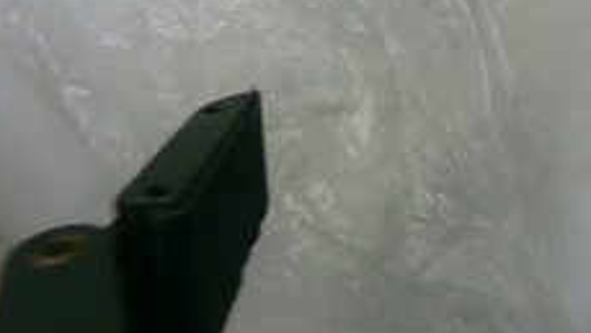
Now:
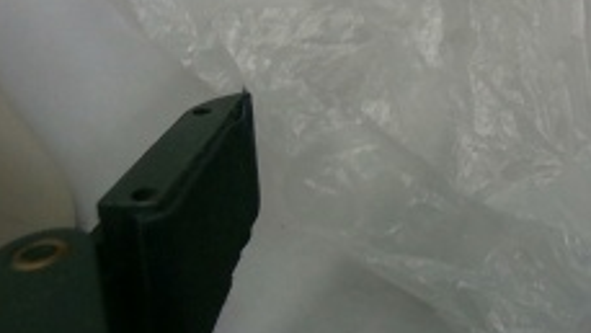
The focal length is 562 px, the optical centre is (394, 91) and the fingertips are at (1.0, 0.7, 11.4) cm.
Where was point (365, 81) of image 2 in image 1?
[310, 166]
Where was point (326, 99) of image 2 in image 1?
[274, 190]
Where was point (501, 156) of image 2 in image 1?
[441, 223]
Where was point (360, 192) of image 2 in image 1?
[305, 283]
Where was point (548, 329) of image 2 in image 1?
out of view
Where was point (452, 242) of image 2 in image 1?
[396, 315]
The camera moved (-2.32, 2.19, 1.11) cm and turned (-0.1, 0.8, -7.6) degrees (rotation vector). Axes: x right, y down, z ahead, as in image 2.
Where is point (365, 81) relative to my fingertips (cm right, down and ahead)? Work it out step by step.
Same point in image 1: (310, 166)
Lens distortion: small
Without the rotation = (310, 166) rotated by (0.1, -0.8, 7.6) degrees = (293, 153)
Shift in x = 293 - 365 = -72 px
Pixels from centre = 293 - 394 = -101 px
Depth = (focal length × move right - pixels from centre × move ahead) / shift = (562 × (-2.32) - (-101) × 1.11) / (-72) = (-1303.84 - (-112.11)) / (-72) = -1191.73 / (-72) = 16.6 cm
Right of the camera = (x - centre x) × depth / focal length = (365 - 394) × 16.6 / 562 = -0.9 cm
Down from the camera = (y - centre y) × depth / focal length = (81 - 91) × 16.6 / 562 = -0.3 cm
Offset = (right, down, depth) - fingertips = (-0.9, -0.3, 16.6) - (1.0, 0.7, 11.4) = (-1.9, -1.0, 5.2) cm
If I closed now, would that point be between the fingertips? no
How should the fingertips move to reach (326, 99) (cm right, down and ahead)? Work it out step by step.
Same point in image 1: (274, 190)
Lens distortion: small
Without the rotation = (274, 190) rotated by (0.1, -0.8, 7.6) degrees = (254, 172)
Shift in y = 172 - 99 = 73 px
Pixels from centre = 172 - 91 = 81 px
Depth = (focal length × move down - pixels from centre × move ahead) / shift = (562 × 2.19 - 81 × 1.11) / 73 = (1230.78 - 89.91) / 73 = 1140.87 / 73 = 15.6 cm
Right of the camera = (x - centre x) × depth / focal length = (326 - 394) × 15.6 / 562 = -1.9 cm
Down from the camera = (y - centre y) × depth / focal length = (99 - 91) × 15.6 / 562 = 0.2 cm
Offset = (right, down, depth) - fingertips = (-1.9, 0.2, 15.6) - (1.0, 0.7, 11.4) = (-2.9, -0.5, 4.2) cm
If I closed now, would that point be between the fingertips? no
